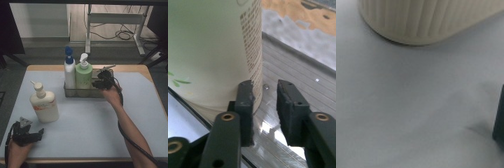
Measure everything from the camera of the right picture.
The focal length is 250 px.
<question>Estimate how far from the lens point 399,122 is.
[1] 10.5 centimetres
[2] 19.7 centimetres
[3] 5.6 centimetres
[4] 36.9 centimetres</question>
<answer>1</answer>
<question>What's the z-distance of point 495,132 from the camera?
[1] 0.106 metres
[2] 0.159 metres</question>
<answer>1</answer>
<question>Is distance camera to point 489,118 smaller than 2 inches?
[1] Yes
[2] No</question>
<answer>2</answer>
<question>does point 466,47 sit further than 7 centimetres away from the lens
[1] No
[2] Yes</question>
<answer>2</answer>
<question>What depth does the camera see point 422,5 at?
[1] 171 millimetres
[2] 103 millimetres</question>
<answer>2</answer>
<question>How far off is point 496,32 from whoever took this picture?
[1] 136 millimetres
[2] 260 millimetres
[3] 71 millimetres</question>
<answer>1</answer>
